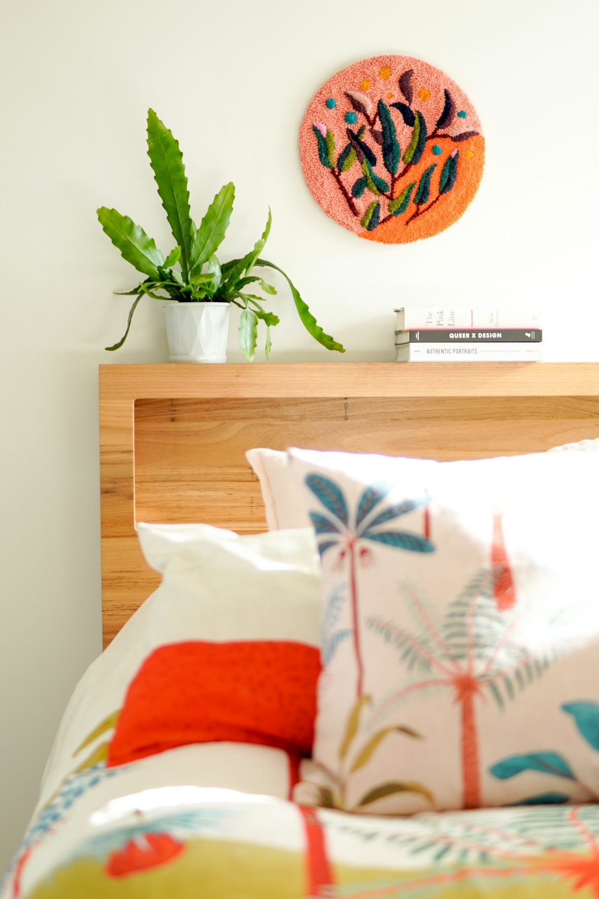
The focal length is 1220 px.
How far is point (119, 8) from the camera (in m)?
2.187
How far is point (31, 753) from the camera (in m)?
2.223
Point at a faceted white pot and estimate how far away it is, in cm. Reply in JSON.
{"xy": [197, 332], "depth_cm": 208.7}
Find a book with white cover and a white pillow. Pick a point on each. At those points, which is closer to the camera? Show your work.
Book with white cover: at (467, 318), depth ≈ 211.8 cm
White pillow: at (191, 612), depth ≈ 141.5 cm
Compare the depths: 141.5 < 211.8
Closer: white pillow
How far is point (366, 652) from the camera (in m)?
1.299
